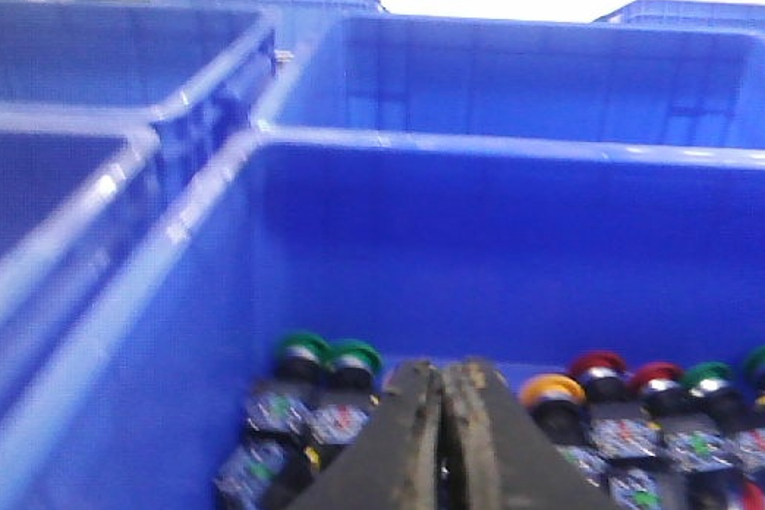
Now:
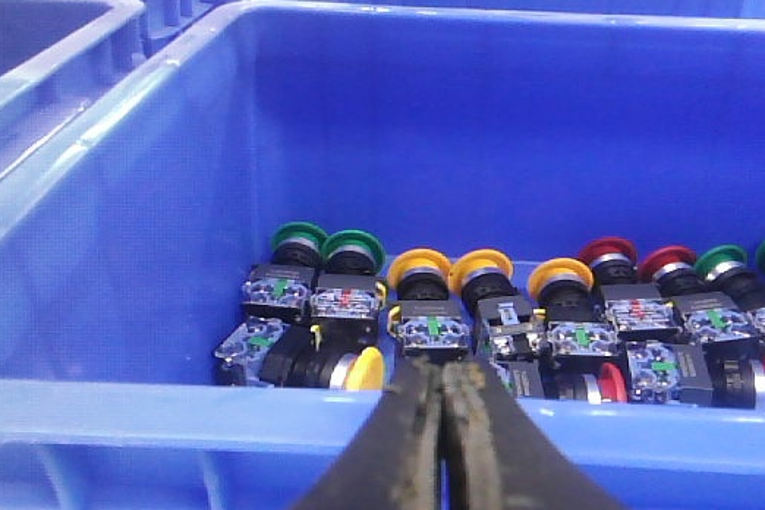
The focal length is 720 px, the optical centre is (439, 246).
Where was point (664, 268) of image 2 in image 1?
[651, 384]
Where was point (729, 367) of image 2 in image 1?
[707, 502]
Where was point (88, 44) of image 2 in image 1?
[108, 200]
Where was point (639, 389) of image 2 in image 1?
out of view
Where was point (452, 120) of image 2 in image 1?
[449, 240]
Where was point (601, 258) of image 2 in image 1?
[591, 372]
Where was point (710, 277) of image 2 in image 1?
[695, 394]
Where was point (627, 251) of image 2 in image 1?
[617, 365]
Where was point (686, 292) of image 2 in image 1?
[671, 412]
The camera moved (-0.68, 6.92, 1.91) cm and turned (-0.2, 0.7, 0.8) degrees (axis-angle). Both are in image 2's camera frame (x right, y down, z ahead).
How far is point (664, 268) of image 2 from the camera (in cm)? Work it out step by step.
Same point in image 1: (651, 384)
Lens distortion: small
Without the rotation = (651, 384) rotated by (0.2, -0.7, -0.8) degrees = (643, 378)
Parallax in y = 378 - 268 = 110 px
Pixels from centre = 378 - 246 = 132 px
Depth = (focal length * move down - pixels from centre * move ahead) / parallax = (720 * 6.92 - 132 * 1.91) / 110 = (4982.4 - 252.12) / 110 = 4730.28 / 110 = 43.0 cm
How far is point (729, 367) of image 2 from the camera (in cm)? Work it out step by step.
Same point in image 1: (707, 502)
Lens distortion: small
Without the rotation = (707, 502) rotated by (0.2, -0.7, -0.8) degrees = (700, 494)
Parallax in y = 494 - 367 = 127 px
Pixels from centre = 494 - 246 = 248 px
Depth = (focal length * move down - pixels from centre * move ahead) / parallax = (720 * 6.92 - 248 * 1.91) / 127 = (4982.4 - 473.68) / 127 = 4508.72 / 127 = 35.5 cm
